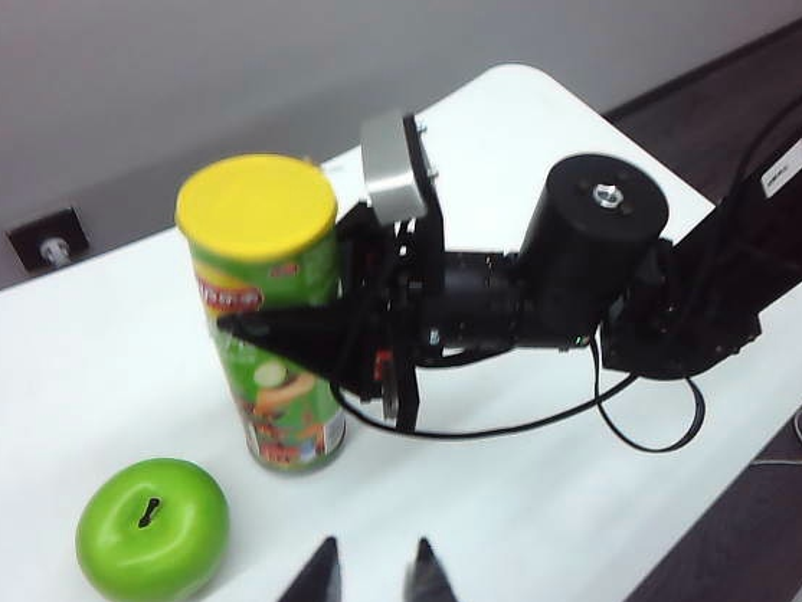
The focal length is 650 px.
With the gripper as reference, the apple at (154, 529) sits to the left.
Along where the gripper points, the separation between its tips and the apple at (154, 529) is 188 millimetres.
